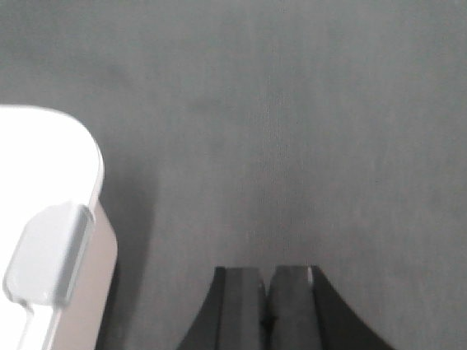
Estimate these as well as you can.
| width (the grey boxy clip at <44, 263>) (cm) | 3.8 |
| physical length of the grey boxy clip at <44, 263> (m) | 0.065 |
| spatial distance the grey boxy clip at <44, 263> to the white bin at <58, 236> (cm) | 1.8 |
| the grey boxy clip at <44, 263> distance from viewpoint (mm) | 238 |
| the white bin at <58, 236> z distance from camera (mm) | 248 |
